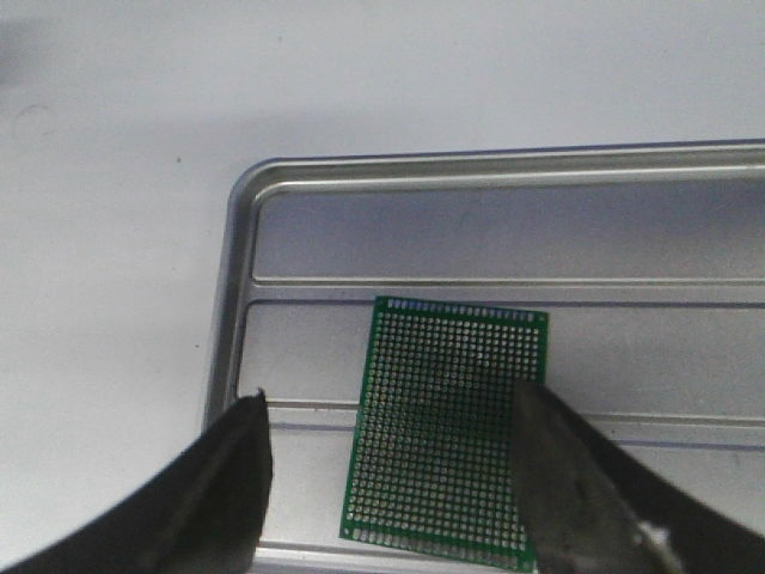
Would moving the gripper 42 mm in its pointing direction leave it still before the tray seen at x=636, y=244? Write 1 for yes and 0 for no.
Answer:
1
How big is the sideways gap from the hand to the tray, and which way, in millimetres?
Answer:
85 mm right
In the wrist cam view, is the tray up or down from where the gripper points, and by how much, in millimetres?
Answer:
9 mm up
